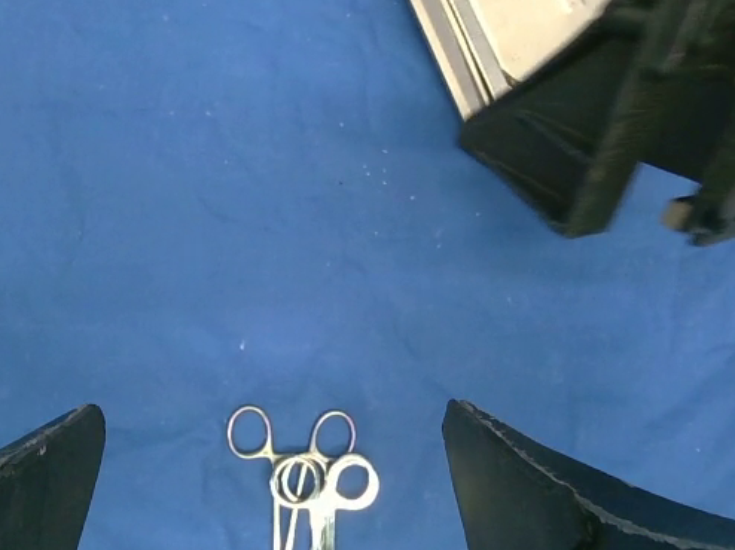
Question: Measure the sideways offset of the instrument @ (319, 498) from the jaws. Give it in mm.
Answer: 15 millimeters to the right

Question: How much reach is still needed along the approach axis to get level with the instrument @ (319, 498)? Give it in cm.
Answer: 5.5 centimeters

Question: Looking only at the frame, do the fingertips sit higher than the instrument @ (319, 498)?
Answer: yes

